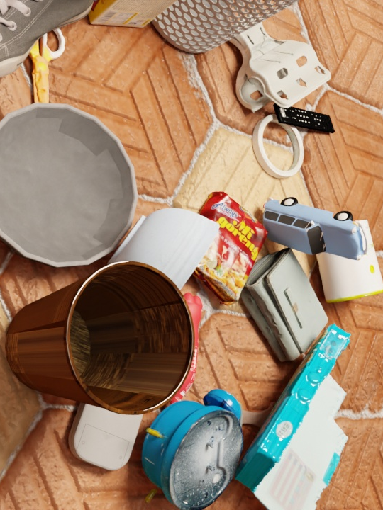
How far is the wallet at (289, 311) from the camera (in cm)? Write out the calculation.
Edge pixels: (257, 260), (309, 347)
Physical size across the view ≈ 13.6 cm
Apparent size = sqrt((309 - 257)^2 + (347 - 260)^2) = 101 px
Focal length ≈ 650 px
Depth = focal length * physical size / apparent size = 650 * 13.6 / 101 = 87.5 cm
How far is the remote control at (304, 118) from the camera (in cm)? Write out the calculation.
Edge pixels: (274, 113), (333, 125)
Physical size across the view ≈ 8.9 cm
Apparent size = sqrt((333 - 274)^2 + (125 - 113)^2) = 60 px
Depth = focal length * physical size / apparent size = 650 * 8.9 / 60 = 96.4 cm
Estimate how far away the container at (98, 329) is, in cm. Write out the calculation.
Edge pixels: (5, 337), (194, 337)
Physical size across the view ≈ 18.1 cm
Apparent size = 194 - 5 = 189 px
Depth = focal length * physical size / apparent size = 650 * 18.1 / 189 = 62.2 cm
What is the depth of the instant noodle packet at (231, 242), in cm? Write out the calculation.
Edge pixels: (225, 193), (225, 304)
Physical size across the view ≈ 14.3 cm
Apparent size = 304 - 193 = 111 px
Depth = focal length * physical size / apparent size = 650 * 14.3 / 111 = 83.7 cm
